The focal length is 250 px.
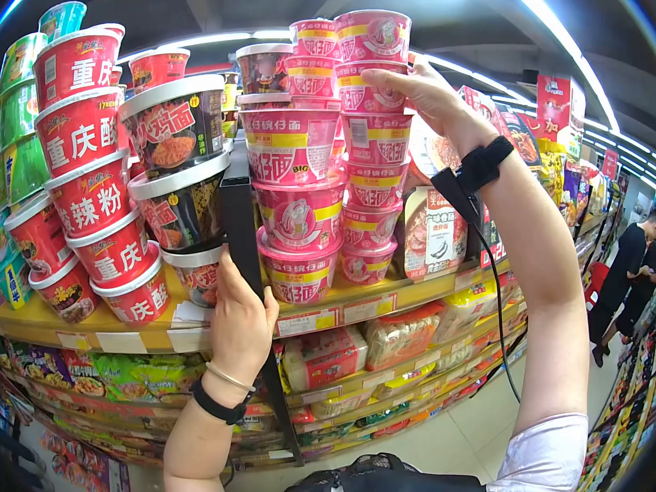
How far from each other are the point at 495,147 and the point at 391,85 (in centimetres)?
12.4

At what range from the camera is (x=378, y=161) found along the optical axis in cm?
29.0

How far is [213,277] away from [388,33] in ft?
1.177

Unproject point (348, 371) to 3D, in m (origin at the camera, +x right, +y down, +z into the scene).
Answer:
(0.045, 0.276, 0.507)

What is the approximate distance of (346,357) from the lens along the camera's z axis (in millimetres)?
486

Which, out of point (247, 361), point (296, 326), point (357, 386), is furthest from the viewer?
point (357, 386)

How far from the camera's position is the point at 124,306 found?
0.248 meters

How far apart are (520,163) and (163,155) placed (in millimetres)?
366

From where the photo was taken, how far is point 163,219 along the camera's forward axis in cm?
24.0

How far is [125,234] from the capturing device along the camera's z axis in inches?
9.17

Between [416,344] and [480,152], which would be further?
[416,344]

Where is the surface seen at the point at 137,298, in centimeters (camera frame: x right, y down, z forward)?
(-25.1, 7.2, 25.8)

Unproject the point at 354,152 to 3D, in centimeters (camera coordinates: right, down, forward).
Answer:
(3.4, -11.6, 29.9)

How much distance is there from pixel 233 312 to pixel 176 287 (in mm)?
166

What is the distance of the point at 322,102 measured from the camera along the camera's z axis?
336 millimetres

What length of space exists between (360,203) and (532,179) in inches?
8.84

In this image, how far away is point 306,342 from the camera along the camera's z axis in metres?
0.501

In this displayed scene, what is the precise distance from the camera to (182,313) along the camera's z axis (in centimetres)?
31.1

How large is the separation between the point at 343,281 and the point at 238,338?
194mm

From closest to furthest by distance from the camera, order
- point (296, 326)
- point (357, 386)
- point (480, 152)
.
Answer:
point (480, 152), point (296, 326), point (357, 386)

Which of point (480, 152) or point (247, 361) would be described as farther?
point (247, 361)

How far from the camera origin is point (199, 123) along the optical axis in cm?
22.2

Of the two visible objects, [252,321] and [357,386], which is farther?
[357,386]
